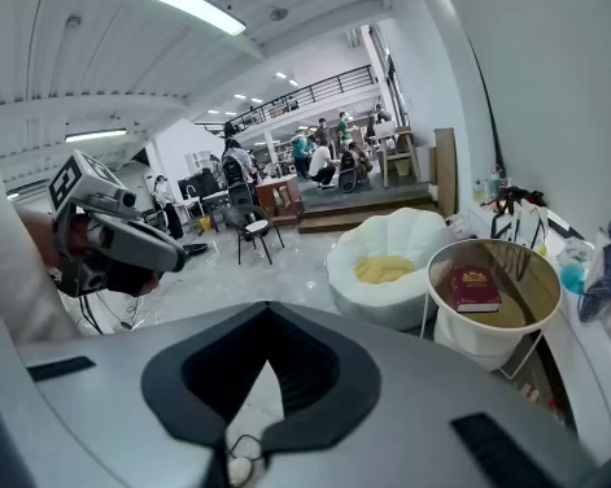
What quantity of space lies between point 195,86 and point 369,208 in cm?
380.5

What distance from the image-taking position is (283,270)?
2.091 metres

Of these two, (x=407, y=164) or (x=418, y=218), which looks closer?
(x=418, y=218)

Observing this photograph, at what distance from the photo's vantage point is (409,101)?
2723mm

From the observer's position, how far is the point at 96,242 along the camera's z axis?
13.8cm

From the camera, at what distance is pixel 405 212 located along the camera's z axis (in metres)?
1.495

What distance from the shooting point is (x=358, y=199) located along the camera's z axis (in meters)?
2.972

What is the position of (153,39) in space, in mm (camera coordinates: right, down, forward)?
(-1694, -2330, 1077)

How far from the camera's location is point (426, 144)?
254.8cm

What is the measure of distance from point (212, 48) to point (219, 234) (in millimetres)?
3213

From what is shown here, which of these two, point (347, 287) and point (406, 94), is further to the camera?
point (406, 94)

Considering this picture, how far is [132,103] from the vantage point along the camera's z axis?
1.942m

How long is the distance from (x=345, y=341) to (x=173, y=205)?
4472 mm

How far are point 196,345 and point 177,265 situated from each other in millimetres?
151

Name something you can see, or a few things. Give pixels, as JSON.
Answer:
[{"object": "book", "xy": [472, 290]}]

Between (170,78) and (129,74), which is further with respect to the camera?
(170,78)

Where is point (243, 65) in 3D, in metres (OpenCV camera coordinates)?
(-0.930, -2.896, 2.290)

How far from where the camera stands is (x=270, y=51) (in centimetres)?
208.9
